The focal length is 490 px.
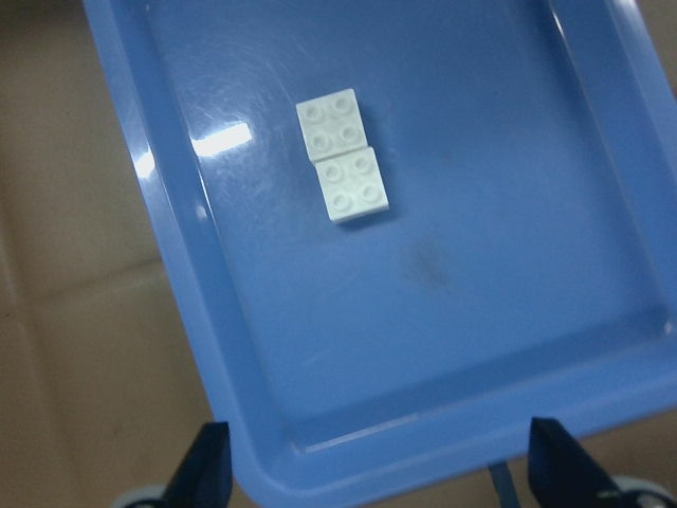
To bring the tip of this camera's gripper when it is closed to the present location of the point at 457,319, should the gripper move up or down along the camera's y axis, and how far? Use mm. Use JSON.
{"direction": "up", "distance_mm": 22}

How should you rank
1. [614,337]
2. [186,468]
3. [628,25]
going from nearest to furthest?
[186,468] → [628,25] → [614,337]

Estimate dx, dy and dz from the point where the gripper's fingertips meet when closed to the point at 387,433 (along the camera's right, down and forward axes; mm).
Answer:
(13, 39, 104)

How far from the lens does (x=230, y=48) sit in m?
0.285

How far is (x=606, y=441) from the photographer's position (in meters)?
0.258

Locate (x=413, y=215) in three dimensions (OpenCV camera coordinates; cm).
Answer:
(4.0, -2.1, 27.1)

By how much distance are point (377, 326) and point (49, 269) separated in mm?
196

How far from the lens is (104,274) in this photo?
0.287 meters

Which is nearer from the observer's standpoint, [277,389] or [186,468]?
[186,468]

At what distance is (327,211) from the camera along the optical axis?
0.841 feet

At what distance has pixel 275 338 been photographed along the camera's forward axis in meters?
0.275

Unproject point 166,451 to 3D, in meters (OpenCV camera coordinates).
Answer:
(-0.099, 0.112, 0.279)

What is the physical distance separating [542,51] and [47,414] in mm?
348

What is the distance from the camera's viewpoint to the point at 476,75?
0.270 meters

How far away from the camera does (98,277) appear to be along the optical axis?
11.29 inches

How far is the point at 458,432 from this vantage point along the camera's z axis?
248mm

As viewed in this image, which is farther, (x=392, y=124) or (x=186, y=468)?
(x=392, y=124)

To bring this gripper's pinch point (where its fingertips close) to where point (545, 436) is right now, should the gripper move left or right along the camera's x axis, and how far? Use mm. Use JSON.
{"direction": "right", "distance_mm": 44}

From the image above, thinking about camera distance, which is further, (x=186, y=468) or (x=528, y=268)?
(x=528, y=268)

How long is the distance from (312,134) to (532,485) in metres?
0.187

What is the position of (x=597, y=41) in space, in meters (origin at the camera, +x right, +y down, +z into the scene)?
(0.131, -0.109, 0.251)

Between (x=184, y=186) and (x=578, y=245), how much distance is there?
21.6 centimetres

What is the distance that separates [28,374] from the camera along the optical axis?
28.9 centimetres

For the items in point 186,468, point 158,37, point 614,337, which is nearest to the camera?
point 186,468

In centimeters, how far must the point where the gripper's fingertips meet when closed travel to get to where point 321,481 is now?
10.8

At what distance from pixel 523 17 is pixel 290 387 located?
0.241 metres

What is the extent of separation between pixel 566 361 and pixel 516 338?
0.092 ft
